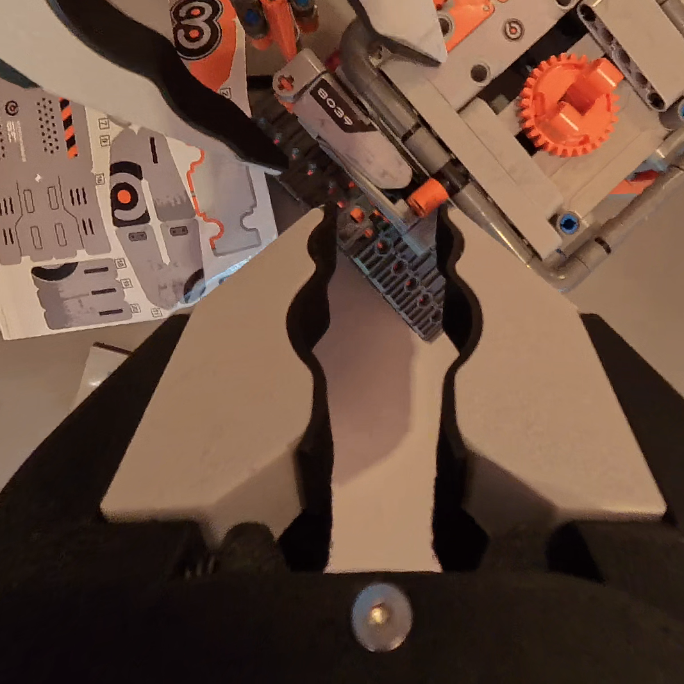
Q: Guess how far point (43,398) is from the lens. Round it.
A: Roughly 10 inches from the viewpoint.
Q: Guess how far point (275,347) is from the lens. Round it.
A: Roughly 3 inches from the viewpoint.
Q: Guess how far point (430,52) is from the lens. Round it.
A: Roughly 5 inches from the viewpoint.
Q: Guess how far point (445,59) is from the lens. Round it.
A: Roughly 5 inches from the viewpoint.
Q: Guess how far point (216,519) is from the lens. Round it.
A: Roughly 3 inches from the viewpoint.
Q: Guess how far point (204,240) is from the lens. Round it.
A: Roughly 9 inches from the viewpoint.
